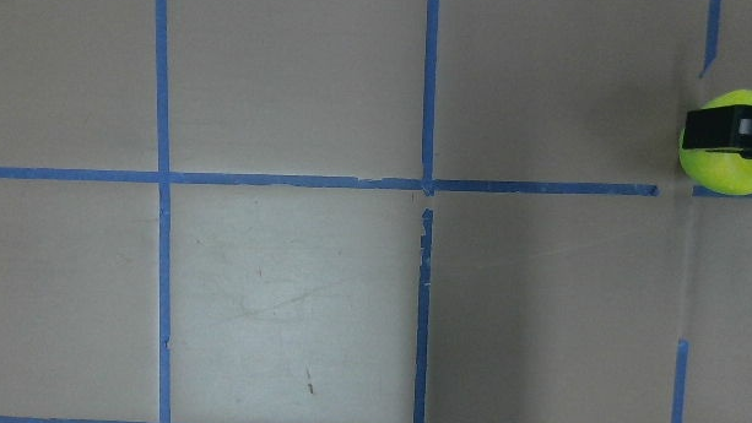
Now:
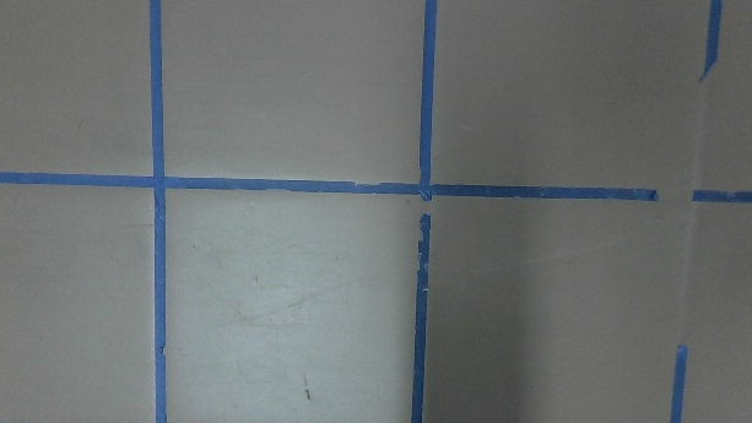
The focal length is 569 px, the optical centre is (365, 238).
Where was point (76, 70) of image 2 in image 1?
[83, 67]
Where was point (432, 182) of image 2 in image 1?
[434, 177]
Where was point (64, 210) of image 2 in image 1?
[70, 205]
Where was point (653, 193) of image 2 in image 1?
[653, 188]
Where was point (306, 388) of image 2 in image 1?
[309, 382]
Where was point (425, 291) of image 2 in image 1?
[427, 285]
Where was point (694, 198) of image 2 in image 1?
[695, 193]
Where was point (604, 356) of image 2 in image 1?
[605, 350]
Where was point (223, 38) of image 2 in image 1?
[228, 35]
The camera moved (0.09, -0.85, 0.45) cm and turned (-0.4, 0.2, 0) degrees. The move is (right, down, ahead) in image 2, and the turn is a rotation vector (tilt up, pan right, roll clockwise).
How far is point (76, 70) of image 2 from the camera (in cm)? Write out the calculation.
Same point in image 1: (83, 67)
Lens distortion: small
Without the rotation = (83, 67) rotated by (0.4, -0.2, 0) degrees = (80, 62)
Shift in y = 62 - 70 = -8 px, too small to triangulate
Depth by eye ≈ 50.1 cm
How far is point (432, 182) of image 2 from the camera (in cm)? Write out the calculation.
Same point in image 1: (434, 177)
Lens distortion: small
Without the rotation = (434, 177) rotated by (0.4, -0.2, 0) degrees = (432, 173)
Shift in y = 173 - 182 = -9 px, too small to triangulate
Depth by eye ≈ 50.6 cm
